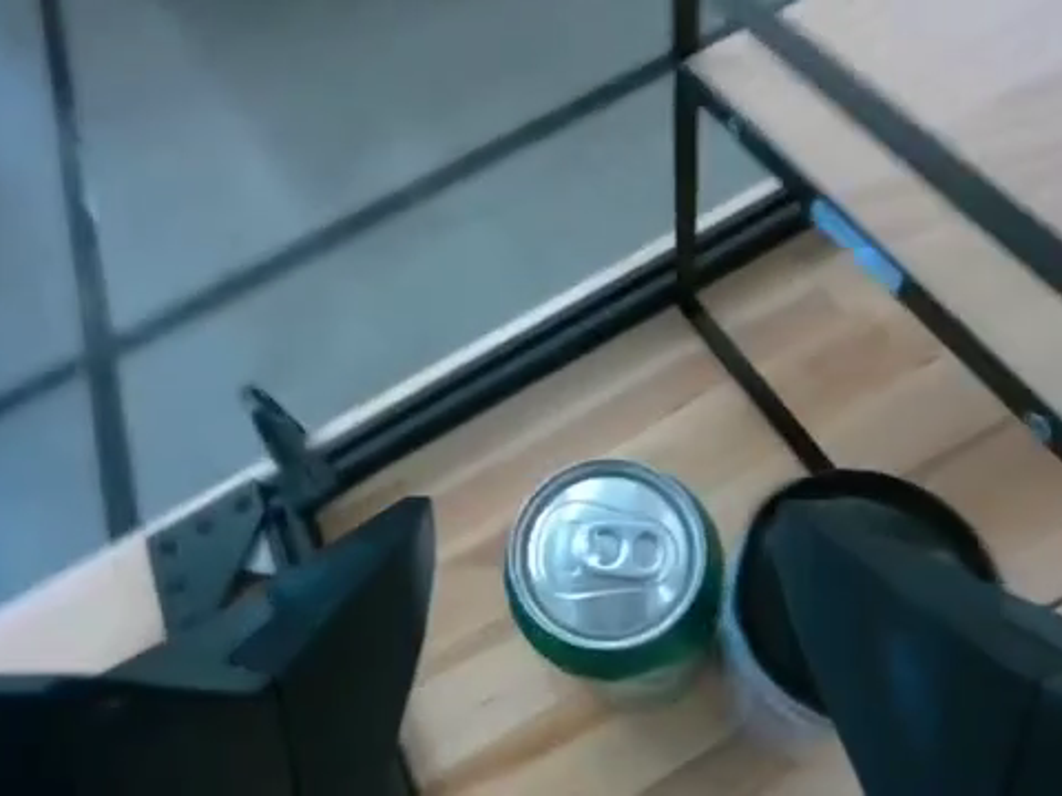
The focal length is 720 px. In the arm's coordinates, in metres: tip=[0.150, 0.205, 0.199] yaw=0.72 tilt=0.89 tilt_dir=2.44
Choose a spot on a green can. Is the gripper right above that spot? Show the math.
Green can: pixel (613, 564)
Where the gripper would land: (647, 658)
Error right in the image ≈ -0.008 m
Error up in the image ≈ 0.024 m
Image right, in the arm's axes = (cos(yaw), sin(yaw)) = (cos(0.72), sin(0.72)) = (0.752, 0.659)
Image up, in the arm's axes = (-sin(yaw), cos(yaw)) = (-0.659, 0.752)
Move = error right × image right + error up × image up = -0.008 × (0.752, 0.659) + 0.024 × (-0.659, 0.752) = (-0.022, 0.013) m
Goal = tip + move = (0.150, 0.205) + (-0.022, 0.013) = (0.128, 0.218) m
Distance to move = √((-0.022)² + 0.013²) = 0.026 m
Lined up (within 0.02 m)? 0.026 ≥ 0.02, so no
